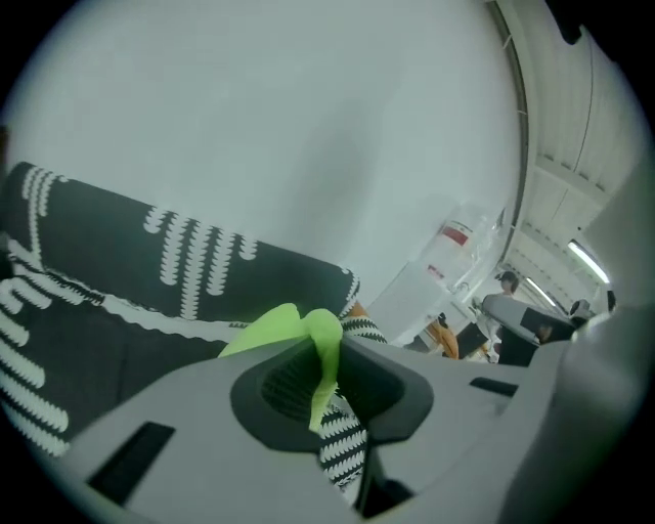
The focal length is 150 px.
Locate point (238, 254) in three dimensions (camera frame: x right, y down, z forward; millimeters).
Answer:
(-287, -16, 468)

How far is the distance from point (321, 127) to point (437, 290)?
895 millimetres

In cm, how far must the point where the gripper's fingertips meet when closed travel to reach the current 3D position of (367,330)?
57.4

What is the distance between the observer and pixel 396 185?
59.2 centimetres

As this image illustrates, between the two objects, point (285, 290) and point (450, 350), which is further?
point (450, 350)

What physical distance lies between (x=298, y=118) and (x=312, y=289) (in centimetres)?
61.9

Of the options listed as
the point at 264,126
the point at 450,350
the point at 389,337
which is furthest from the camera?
the point at 450,350

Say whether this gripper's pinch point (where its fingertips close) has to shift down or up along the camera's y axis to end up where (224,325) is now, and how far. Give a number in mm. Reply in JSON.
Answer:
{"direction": "down", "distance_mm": 192}

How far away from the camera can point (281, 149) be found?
392 millimetres

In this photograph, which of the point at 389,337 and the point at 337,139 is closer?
the point at 337,139

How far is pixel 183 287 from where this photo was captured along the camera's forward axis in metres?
0.389

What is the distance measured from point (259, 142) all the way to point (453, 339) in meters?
1.842

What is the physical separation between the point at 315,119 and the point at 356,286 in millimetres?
661

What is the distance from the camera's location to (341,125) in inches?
15.90

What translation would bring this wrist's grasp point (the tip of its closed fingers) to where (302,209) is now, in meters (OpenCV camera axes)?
(-0.093, -0.228, 0.411)

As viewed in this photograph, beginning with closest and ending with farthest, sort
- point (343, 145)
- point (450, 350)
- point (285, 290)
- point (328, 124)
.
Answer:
point (328, 124) → point (343, 145) → point (285, 290) → point (450, 350)

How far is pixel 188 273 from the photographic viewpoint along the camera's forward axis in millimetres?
389

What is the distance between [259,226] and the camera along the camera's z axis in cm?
49.5

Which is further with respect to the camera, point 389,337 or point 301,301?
point 389,337

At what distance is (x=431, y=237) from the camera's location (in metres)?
0.879

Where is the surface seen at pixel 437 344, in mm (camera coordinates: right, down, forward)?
(1099, 847, 1234)

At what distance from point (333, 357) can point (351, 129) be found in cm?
59.8

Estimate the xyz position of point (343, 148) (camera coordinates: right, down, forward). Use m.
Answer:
(0.055, -0.369, 0.452)

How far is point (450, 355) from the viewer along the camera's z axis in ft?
3.350

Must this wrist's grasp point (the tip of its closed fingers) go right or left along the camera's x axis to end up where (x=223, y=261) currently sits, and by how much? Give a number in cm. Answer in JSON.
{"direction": "left", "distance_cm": 33.7}

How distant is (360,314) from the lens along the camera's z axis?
2.207 ft

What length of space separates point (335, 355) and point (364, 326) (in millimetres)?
589
